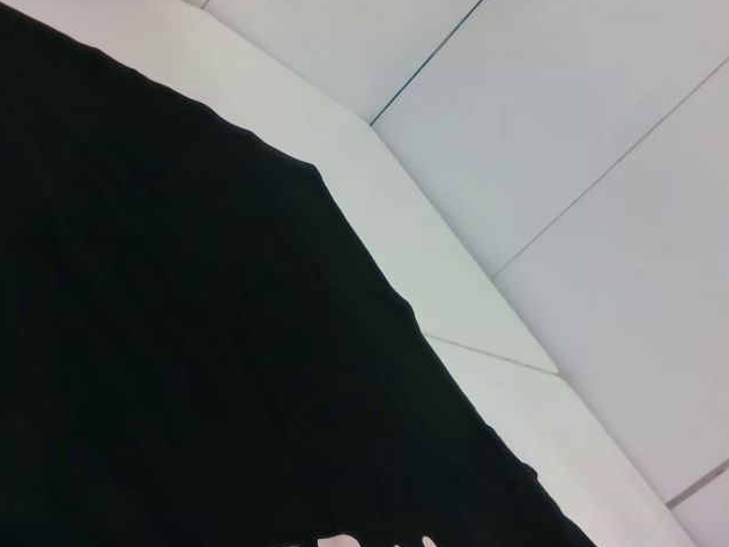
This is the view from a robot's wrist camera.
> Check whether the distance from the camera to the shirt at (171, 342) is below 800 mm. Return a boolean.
true
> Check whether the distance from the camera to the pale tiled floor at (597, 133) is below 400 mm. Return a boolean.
false
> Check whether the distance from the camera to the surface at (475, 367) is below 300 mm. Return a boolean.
false
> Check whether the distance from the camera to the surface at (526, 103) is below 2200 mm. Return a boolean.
true
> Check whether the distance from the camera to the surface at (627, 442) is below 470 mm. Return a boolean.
false
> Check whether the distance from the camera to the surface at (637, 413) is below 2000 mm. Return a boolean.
true
